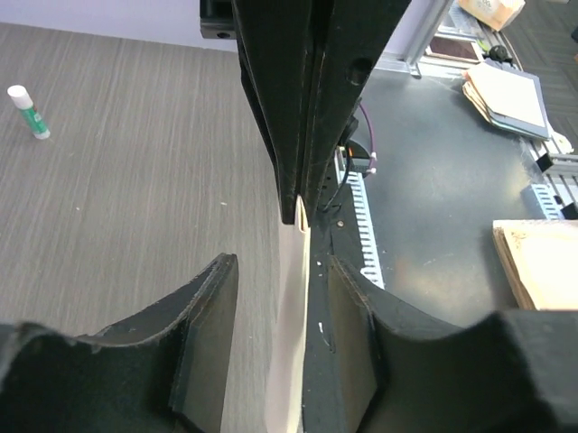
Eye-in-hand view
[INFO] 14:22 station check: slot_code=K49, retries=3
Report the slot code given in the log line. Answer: The slot code is K49.
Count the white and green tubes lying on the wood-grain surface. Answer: There is one white and green tube.
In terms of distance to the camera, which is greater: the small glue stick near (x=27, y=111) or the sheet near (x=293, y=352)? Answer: small glue stick
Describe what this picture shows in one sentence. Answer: A black gripper holds a thin, pale strip of material above a grey wood-grain surface, with a small white and green tube on the left and stacked flat items on the right.
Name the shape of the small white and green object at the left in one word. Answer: Cylinder
